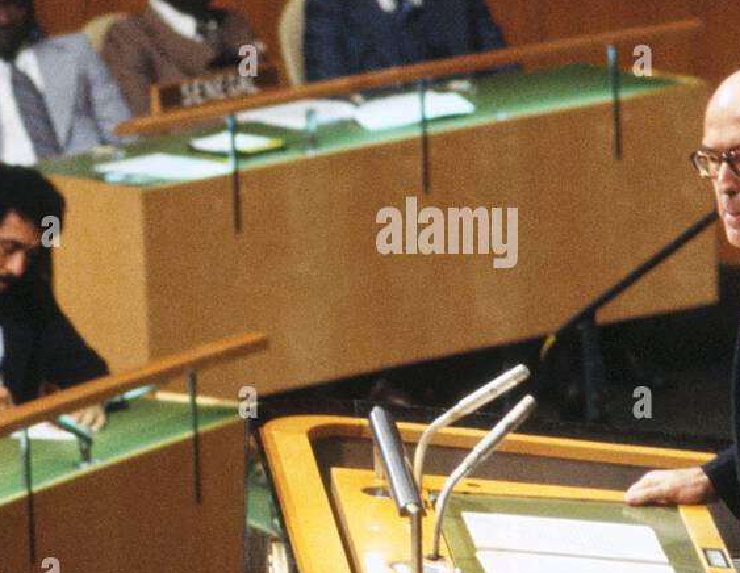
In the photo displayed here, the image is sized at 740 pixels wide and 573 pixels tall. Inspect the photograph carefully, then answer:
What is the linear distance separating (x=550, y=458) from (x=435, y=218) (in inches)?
294

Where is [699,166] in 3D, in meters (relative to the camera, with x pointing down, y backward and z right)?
(-0.13, -5.98, 0.36)

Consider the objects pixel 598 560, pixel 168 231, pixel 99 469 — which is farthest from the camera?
pixel 168 231

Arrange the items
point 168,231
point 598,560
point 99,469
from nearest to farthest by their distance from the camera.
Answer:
point 598,560 < point 99,469 < point 168,231

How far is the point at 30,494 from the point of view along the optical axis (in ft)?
33.0

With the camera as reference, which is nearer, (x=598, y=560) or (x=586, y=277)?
(x=598, y=560)

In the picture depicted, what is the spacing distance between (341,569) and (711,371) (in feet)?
29.6

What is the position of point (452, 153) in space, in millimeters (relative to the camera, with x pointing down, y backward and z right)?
(-345, -14140, 214)

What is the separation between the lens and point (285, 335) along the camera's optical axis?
13.6 m

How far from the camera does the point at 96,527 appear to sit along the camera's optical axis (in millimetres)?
10336

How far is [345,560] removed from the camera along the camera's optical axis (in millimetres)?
5629

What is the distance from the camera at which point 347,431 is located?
6.66 meters

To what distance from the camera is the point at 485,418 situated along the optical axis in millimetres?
6967

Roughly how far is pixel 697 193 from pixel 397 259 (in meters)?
1.24

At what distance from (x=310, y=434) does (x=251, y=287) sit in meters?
6.88

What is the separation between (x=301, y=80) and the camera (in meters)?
15.9

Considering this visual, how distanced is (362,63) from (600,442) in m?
8.98

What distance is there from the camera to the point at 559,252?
14526 mm

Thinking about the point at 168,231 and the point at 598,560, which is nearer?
the point at 598,560

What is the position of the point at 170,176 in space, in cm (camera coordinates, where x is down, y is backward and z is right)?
(-27, -1327, -48)

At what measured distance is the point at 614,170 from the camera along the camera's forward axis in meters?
14.6

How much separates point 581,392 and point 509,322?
0.62 metres
